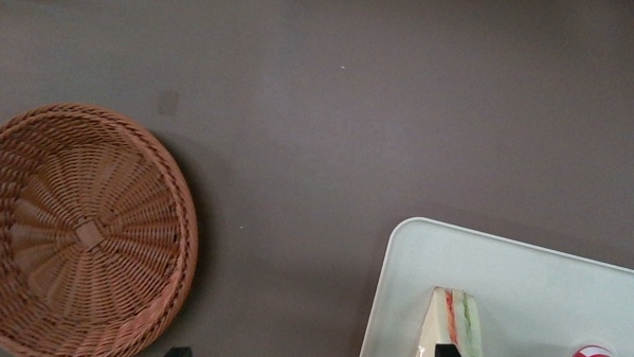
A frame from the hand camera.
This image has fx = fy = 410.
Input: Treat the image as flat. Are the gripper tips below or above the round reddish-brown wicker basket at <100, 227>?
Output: Below.
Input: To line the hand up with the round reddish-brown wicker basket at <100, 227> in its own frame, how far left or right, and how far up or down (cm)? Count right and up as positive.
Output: -27.4, -3.2
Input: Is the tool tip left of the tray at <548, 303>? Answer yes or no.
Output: Yes.
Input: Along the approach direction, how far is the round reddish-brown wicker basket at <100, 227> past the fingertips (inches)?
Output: 12.7
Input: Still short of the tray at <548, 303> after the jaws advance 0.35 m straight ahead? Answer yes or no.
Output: No.
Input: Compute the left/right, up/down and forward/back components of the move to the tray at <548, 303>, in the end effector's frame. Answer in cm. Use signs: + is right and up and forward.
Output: 24.5, -10.9, 27.7
